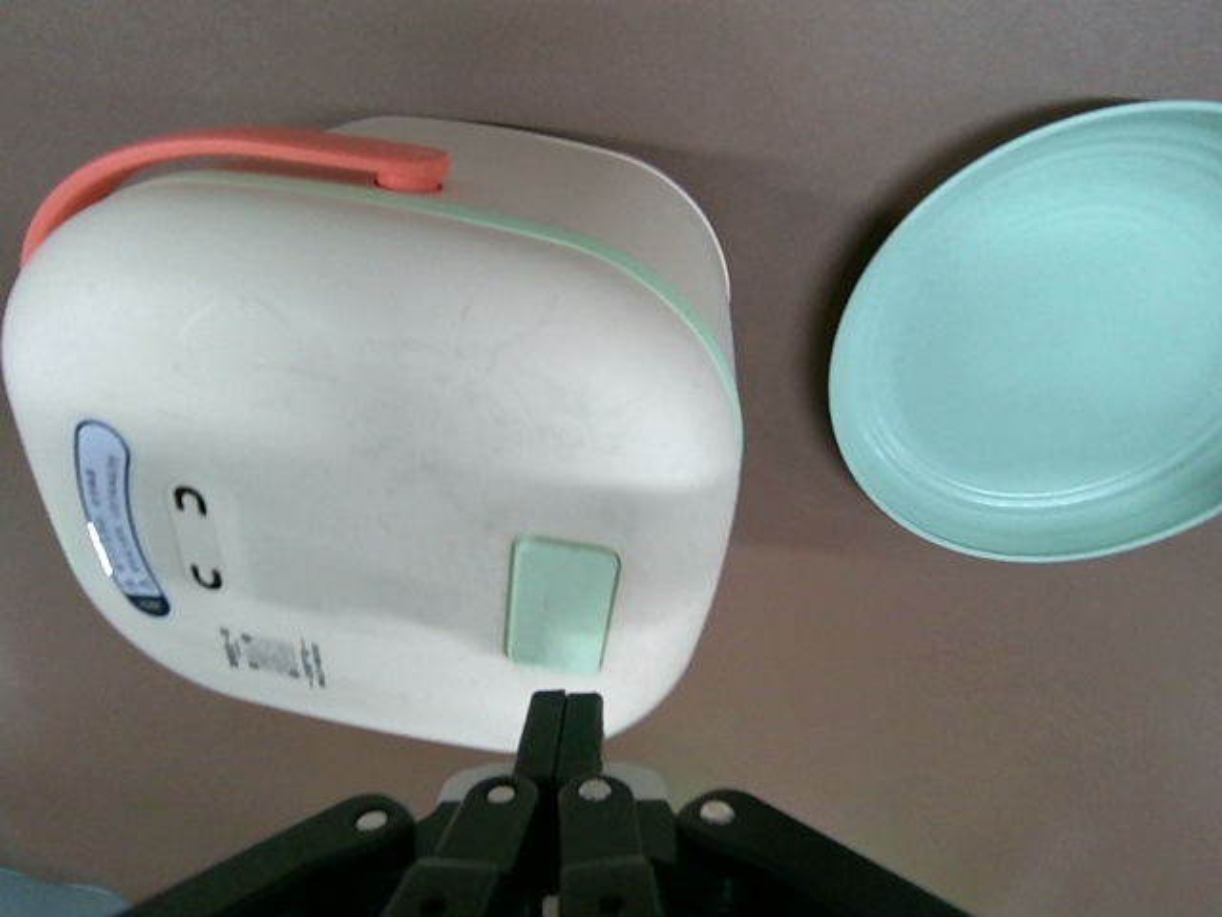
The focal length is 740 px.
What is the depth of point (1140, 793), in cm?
46.1
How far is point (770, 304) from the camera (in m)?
0.33
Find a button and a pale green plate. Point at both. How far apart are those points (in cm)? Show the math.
Button: pixel (562, 581), depth ≈ 17.8 cm
Pale green plate: pixel (1028, 352), depth ≈ 31.5 cm
Difference in the image plane ≈ 20.4 cm
Depth difference = 31.5 − 17.8 = 13.7 cm
Straight-line distance = √(difference in the image plane² + depth difference²) = √(20.4² + 13.7²) = 24.6 cm
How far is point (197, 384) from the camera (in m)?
0.16
